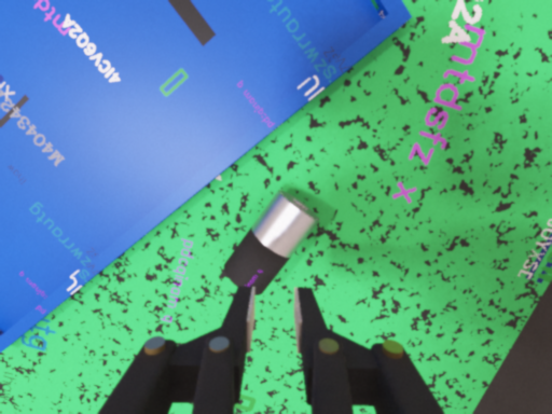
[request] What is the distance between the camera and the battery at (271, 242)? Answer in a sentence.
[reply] Along the camera's viewing axis, the battery at (271, 242) is 138 mm out.
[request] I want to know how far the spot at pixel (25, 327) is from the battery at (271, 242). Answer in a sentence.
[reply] The spot at pixel (25, 327) and the battery at (271, 242) are 157 mm apart.
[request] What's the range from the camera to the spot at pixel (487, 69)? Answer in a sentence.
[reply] The photo places the spot at pixel (487, 69) at a depth of 142 mm.
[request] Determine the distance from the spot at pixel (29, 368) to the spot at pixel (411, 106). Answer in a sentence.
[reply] The straight-line distance between the spot at pixel (29, 368) and the spot at pixel (411, 106) is 280 mm.
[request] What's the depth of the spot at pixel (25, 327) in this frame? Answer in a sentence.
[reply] From the viewpoint of this photo, the spot at pixel (25, 327) is 170 mm away.
